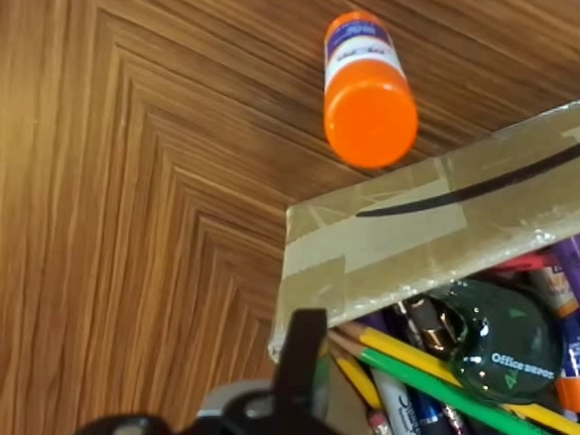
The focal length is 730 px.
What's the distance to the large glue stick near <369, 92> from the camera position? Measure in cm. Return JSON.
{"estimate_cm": 21.5}
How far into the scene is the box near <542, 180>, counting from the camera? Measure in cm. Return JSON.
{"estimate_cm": 25.0}
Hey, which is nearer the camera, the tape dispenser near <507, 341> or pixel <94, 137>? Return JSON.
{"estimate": "tape dispenser near <507, 341>"}
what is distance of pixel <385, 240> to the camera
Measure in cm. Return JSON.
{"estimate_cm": 25.6}
